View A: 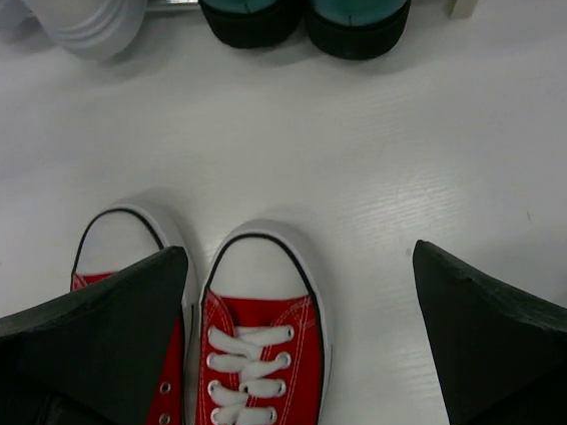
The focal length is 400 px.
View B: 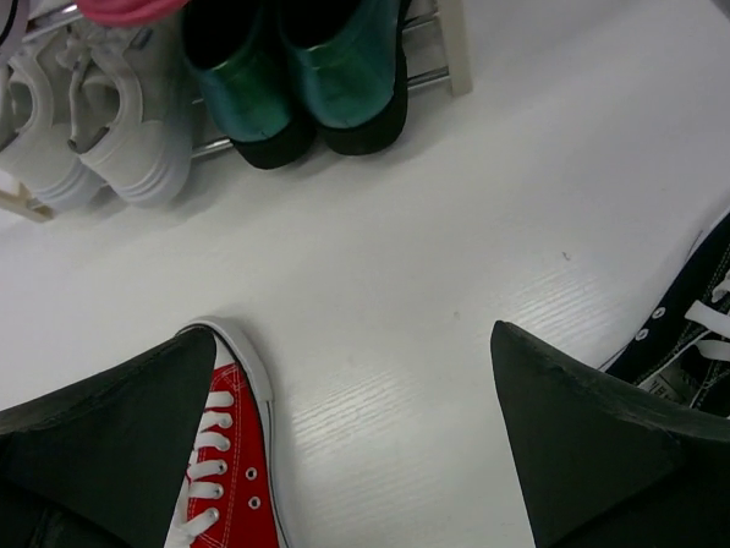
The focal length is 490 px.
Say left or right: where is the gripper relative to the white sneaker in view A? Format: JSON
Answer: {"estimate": "right"}
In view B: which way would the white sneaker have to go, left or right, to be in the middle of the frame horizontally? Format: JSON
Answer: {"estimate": "right"}
